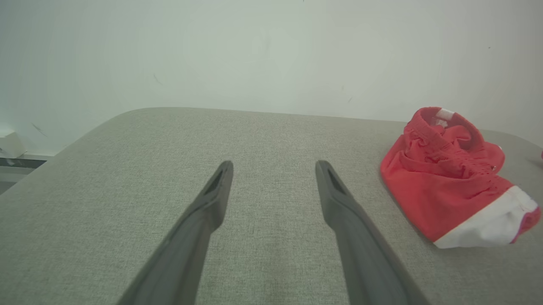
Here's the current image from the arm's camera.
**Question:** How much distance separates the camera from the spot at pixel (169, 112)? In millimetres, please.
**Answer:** 433 mm

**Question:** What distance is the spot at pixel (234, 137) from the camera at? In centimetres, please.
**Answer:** 33.8 cm

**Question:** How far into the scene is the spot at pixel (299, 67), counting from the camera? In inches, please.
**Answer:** 22.7 in

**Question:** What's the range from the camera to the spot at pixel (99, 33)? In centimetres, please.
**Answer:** 52.1 cm

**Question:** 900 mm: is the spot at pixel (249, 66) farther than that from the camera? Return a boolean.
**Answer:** false

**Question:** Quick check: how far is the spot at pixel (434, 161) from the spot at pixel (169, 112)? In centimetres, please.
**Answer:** 47.1 cm

